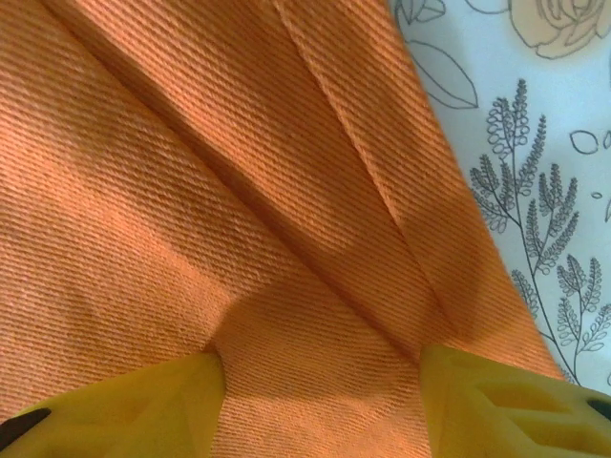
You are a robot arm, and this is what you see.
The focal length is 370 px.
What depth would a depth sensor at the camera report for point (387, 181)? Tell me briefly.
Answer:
Close to 3.1 inches.
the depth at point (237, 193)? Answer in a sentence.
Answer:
It's 3.1 inches away.
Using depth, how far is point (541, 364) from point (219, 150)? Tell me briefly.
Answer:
About 4.2 inches.
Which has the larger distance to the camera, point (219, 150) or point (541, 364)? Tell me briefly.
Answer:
Point (541, 364), by depth.
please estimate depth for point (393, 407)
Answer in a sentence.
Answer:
It's about 4.0 inches away.
